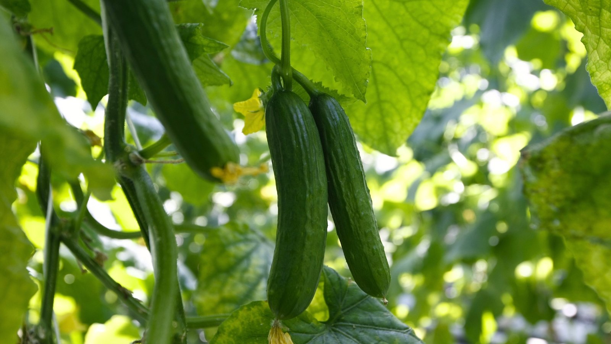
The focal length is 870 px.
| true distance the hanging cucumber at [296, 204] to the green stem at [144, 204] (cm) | 9.8 |
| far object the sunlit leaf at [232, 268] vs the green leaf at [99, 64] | sunlit leaf |
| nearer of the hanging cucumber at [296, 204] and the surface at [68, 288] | hanging cucumber at [296, 204] |
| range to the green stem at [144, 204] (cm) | 54.8 |
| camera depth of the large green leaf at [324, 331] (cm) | 64.6 |
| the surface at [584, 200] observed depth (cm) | 70.5 |
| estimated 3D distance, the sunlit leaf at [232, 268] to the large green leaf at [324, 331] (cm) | 17.4 |
